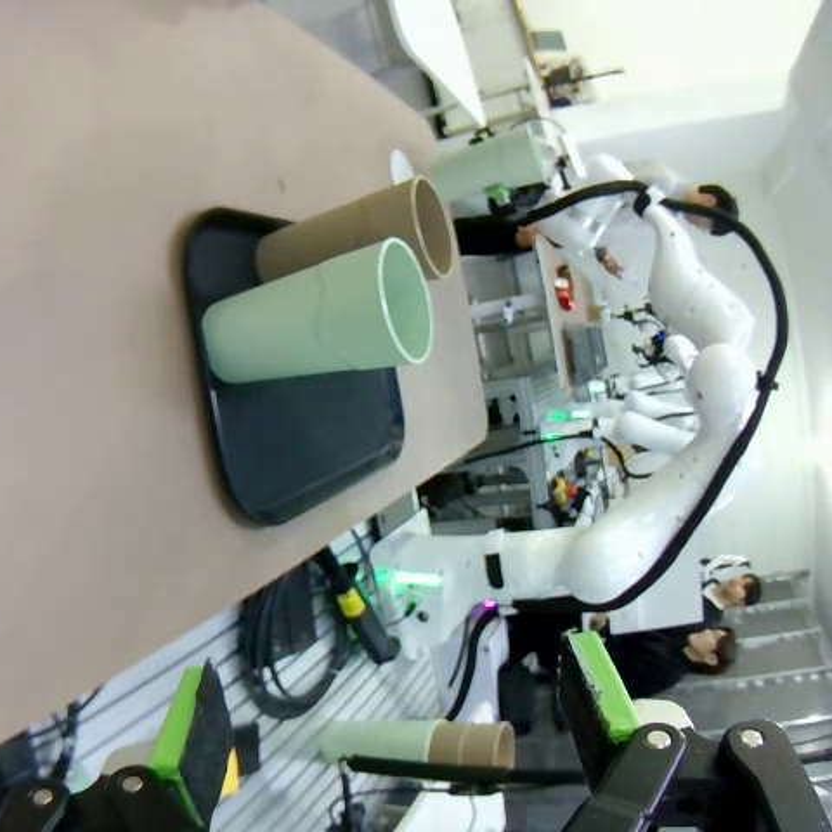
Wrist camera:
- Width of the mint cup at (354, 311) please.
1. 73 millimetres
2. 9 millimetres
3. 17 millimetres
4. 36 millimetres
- 1.
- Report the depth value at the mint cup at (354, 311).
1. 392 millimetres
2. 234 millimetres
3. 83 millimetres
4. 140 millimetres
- 1.
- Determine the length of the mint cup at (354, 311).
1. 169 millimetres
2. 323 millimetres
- 1.
